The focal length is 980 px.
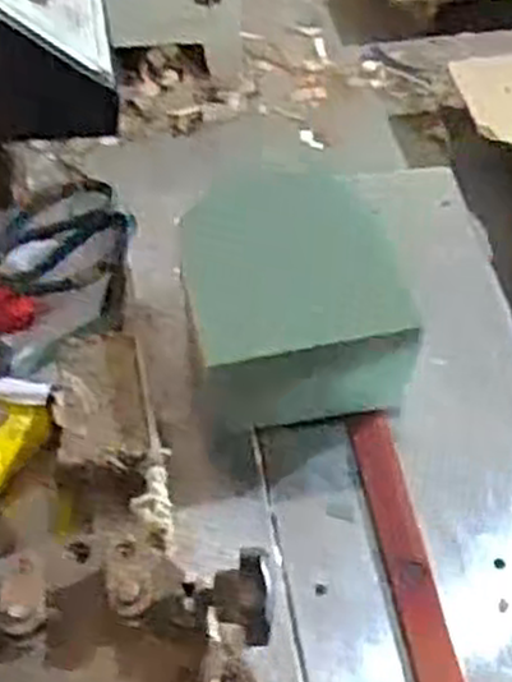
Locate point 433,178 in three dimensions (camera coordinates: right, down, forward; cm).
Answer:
(15.8, -14.3, 88.7)

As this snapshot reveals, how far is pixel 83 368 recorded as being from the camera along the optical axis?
2.197 ft

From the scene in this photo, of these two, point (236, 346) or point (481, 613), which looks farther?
point (236, 346)

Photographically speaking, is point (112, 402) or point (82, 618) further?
point (112, 402)

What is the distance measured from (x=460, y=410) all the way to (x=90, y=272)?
0.968 feet

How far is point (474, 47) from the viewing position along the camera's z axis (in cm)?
240.9

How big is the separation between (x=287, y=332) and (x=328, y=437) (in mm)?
255

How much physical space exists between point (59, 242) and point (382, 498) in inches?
12.60

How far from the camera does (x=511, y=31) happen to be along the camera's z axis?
244.9 centimetres

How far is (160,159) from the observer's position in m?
2.29

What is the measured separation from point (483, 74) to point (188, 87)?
680 mm

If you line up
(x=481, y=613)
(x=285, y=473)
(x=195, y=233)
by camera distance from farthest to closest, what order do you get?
(x=195, y=233)
(x=285, y=473)
(x=481, y=613)

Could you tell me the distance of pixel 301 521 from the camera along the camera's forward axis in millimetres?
660

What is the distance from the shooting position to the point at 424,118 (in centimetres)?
226.5

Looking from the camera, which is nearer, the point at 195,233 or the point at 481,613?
the point at 481,613

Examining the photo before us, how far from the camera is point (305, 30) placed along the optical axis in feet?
8.18

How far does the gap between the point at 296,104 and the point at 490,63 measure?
0.47m

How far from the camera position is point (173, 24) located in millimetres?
2271

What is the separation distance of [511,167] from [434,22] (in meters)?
0.58

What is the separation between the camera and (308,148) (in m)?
2.24

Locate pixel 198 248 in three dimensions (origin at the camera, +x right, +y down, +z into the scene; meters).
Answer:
(-0.052, -0.083, 0.915)

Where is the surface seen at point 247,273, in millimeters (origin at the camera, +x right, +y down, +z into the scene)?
(-8, -61, 922)

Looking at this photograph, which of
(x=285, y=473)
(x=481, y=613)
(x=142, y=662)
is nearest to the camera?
(x=142, y=662)
